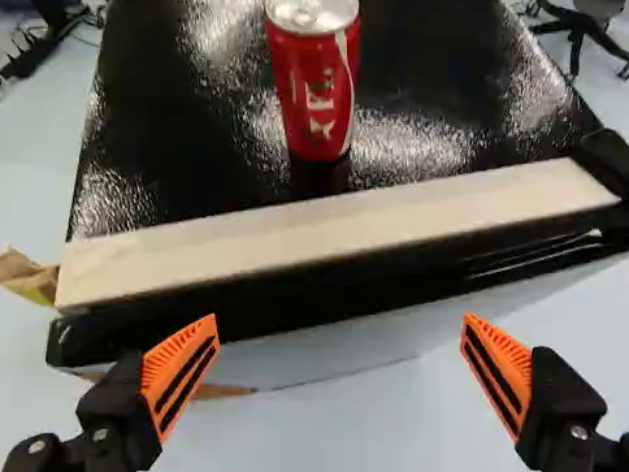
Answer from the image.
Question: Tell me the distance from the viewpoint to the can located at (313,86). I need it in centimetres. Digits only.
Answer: 21.0

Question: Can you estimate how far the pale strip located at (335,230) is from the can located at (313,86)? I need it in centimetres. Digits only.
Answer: 9.8

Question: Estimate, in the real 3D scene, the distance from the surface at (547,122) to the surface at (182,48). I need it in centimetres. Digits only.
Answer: 36.7

